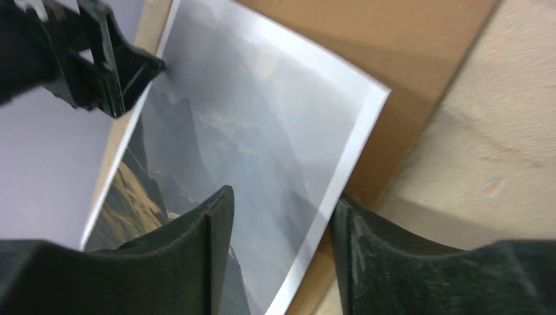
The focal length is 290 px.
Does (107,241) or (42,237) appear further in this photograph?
(42,237)

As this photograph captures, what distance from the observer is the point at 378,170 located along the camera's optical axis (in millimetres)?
152

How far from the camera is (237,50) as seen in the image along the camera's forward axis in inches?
9.22

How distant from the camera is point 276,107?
0.201m

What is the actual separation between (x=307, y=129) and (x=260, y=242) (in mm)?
85

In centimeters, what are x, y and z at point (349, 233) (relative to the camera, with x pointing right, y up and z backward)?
(2.4, -2.5, -10.1)

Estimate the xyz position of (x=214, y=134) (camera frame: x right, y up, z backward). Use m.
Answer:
(-0.059, 0.024, -0.245)

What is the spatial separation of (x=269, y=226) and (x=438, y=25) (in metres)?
0.153

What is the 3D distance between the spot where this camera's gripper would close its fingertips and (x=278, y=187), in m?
0.045

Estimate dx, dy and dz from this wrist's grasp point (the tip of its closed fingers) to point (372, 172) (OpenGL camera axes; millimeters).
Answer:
(50, 10, -4)

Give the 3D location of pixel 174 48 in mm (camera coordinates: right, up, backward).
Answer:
(-116, 121, -302)

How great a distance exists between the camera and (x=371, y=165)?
0.155m

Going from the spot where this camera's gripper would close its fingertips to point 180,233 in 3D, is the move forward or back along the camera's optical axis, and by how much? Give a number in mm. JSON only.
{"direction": "back", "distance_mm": 67}

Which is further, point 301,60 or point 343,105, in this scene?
point 301,60

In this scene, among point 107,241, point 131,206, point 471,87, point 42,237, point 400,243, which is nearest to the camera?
point 400,243

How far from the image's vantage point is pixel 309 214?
0.580ft

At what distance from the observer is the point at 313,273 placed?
172 millimetres

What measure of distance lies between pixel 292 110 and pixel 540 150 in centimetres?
12.9

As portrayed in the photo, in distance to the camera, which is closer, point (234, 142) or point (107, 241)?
point (234, 142)

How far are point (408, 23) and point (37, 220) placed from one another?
1.767 feet

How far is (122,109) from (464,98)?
257 mm

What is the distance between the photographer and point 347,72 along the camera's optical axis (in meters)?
0.168

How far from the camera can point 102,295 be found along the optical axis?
47 millimetres

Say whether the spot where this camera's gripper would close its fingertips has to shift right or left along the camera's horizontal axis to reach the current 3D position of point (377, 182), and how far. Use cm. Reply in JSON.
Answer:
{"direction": "right", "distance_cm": 5.2}

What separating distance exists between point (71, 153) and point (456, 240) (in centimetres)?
48.3

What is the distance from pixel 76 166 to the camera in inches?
16.65

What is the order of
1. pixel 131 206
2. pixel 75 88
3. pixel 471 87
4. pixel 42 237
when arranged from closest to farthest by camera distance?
1. pixel 471 87
2. pixel 75 88
3. pixel 131 206
4. pixel 42 237
